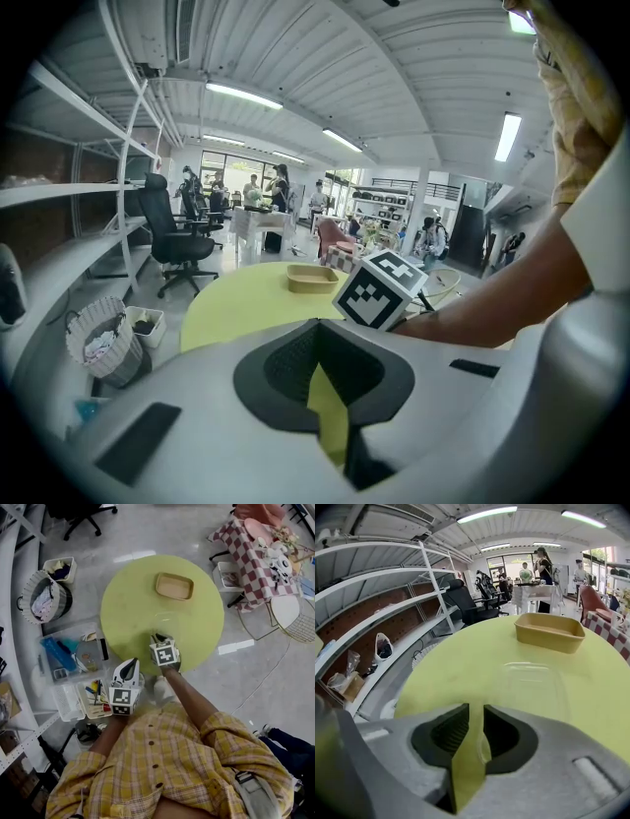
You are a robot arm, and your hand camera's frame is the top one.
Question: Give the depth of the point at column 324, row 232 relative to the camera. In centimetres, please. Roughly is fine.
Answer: 177 cm

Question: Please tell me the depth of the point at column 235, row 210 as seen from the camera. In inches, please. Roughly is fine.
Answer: 84 in

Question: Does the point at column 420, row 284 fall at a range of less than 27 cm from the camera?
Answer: Yes

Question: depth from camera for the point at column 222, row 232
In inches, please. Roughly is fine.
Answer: 130 in

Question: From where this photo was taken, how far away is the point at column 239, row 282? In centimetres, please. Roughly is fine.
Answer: 42 cm

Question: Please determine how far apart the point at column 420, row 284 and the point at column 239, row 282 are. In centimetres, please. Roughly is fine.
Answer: 45 cm

